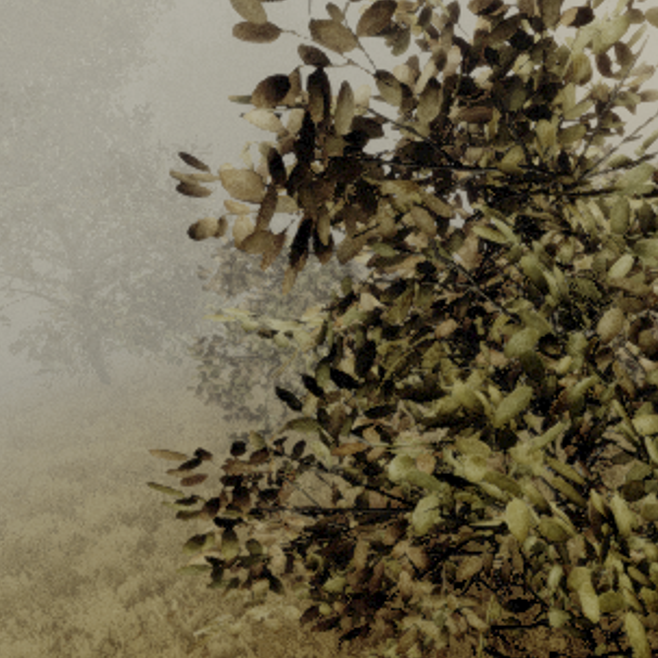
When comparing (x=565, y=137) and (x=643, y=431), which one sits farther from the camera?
(x=565, y=137)

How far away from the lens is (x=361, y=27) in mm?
2166

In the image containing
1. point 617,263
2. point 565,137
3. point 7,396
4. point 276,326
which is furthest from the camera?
point 7,396

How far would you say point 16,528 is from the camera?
405 inches

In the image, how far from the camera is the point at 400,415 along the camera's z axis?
417 centimetres

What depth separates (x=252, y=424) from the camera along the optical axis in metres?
12.9

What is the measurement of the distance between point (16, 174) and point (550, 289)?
1020 inches

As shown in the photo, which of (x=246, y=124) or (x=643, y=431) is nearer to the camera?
(x=643, y=431)

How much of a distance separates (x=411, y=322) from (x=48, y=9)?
2394cm

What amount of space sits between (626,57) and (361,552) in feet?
8.35

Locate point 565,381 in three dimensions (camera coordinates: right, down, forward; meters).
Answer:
(0.80, 0.18, 2.26)

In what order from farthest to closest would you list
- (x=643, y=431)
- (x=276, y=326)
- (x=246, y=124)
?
(x=246, y=124) → (x=276, y=326) → (x=643, y=431)

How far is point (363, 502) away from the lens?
3560 mm

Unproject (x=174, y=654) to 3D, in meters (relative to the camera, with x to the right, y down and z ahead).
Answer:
(-1.10, 2.36, 4.87)

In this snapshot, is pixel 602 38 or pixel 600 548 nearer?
pixel 600 548

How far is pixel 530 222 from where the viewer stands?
2.65m

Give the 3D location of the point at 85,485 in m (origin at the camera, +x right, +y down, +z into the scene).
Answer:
(-4.09, 2.75, 12.18)

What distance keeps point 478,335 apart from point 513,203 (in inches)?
27.6
